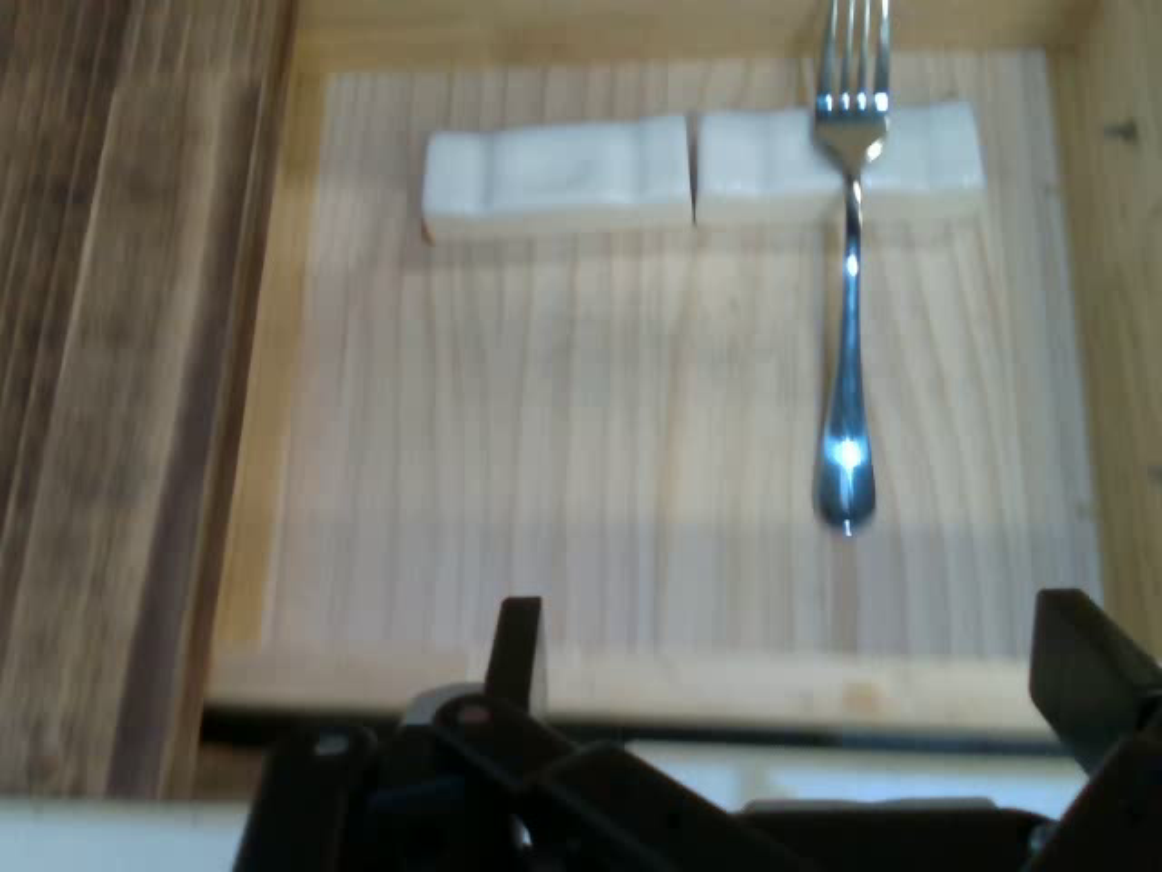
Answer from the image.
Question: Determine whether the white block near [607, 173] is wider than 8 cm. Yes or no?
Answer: No.

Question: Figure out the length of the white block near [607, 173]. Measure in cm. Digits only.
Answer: 10.3

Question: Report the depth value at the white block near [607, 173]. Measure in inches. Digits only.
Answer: 16.7

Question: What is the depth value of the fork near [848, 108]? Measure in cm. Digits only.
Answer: 41.4

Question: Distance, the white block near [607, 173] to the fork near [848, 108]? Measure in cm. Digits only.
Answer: 9.3

